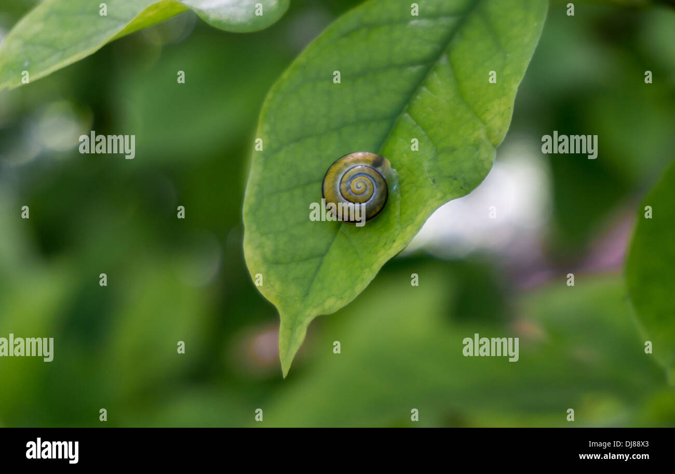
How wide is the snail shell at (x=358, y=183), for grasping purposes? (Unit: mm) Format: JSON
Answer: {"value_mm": 19}
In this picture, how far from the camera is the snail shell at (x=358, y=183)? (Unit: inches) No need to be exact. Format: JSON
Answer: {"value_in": 11}
